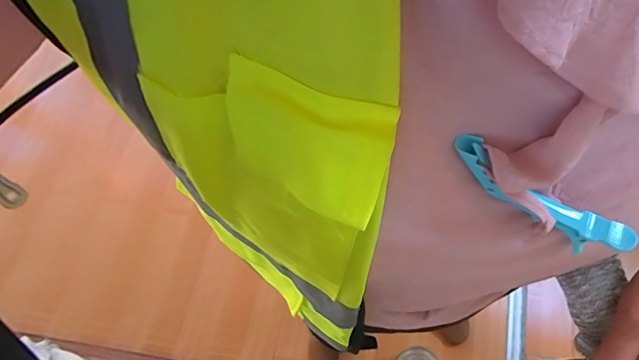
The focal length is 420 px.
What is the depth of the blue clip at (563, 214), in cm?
22.1
